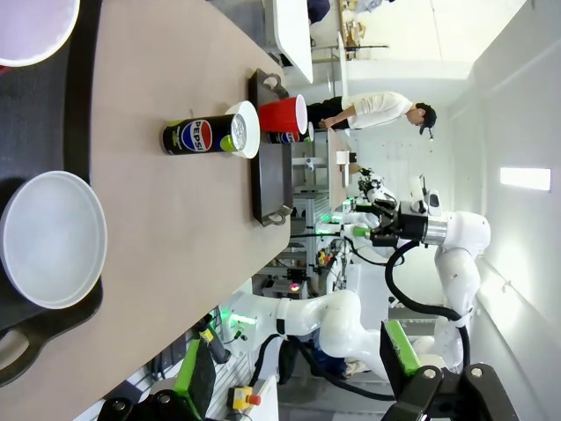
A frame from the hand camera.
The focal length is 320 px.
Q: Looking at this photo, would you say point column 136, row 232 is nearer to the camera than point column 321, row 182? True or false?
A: true
